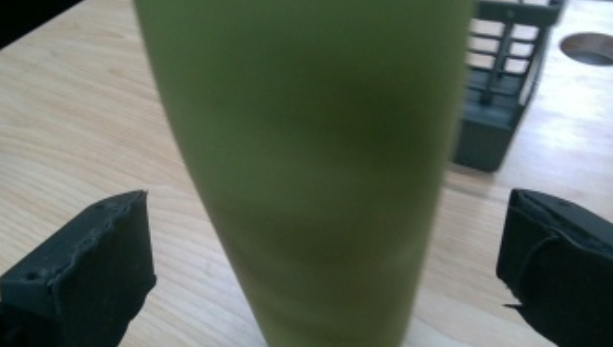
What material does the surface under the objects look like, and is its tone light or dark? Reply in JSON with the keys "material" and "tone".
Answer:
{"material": "wood", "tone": "light"}
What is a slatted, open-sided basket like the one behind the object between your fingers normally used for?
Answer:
Holding or storing small items
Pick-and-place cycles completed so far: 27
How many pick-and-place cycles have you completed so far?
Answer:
27 cycles
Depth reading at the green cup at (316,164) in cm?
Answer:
8.3 centimetres
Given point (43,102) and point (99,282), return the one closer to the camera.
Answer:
point (99,282)
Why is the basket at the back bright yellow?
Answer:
It isn't yellow; it's dark grey-green.
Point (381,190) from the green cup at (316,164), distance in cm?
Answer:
1.7 centimetres
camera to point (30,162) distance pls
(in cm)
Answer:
30.5 centimetres
